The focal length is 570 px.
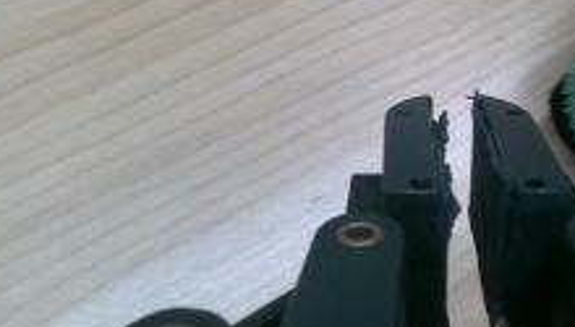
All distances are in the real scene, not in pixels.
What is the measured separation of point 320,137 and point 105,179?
0.191ft

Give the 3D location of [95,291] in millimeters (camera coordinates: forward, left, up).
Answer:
(155, 46, -31)

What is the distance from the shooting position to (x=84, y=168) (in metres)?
0.166

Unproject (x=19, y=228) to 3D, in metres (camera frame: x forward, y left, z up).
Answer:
(0.161, 0.067, -0.016)

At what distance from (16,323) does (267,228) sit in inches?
2.45

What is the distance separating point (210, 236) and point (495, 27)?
109 millimetres

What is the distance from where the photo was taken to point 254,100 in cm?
17.0

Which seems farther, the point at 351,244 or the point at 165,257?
the point at 165,257

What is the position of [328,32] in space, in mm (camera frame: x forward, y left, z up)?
(177, -13, 41)

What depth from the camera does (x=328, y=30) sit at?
177 millimetres

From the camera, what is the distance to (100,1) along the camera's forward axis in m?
0.184

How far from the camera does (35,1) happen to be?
0.185 meters

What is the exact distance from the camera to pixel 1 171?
16.7 cm

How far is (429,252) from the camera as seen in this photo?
0.074 m

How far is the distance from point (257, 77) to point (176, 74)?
23 millimetres

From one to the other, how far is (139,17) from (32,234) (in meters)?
0.069

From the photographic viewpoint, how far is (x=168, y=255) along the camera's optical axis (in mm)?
157

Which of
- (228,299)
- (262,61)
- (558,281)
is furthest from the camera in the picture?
(262,61)

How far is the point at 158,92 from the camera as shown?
0.566 feet

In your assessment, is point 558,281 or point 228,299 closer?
point 558,281

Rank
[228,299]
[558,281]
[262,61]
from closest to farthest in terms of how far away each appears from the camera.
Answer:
[558,281]
[228,299]
[262,61]

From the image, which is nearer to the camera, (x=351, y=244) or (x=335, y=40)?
(x=351, y=244)

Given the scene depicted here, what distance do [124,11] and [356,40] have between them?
72mm
